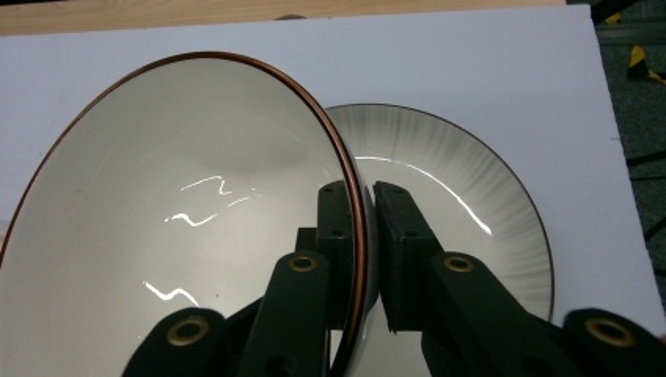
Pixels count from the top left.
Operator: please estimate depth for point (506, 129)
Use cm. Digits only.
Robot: 21.4
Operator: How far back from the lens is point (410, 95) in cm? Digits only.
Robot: 24.1
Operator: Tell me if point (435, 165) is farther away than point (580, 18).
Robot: No.
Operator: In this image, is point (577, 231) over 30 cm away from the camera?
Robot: No.
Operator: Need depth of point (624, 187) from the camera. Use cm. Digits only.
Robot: 18.4
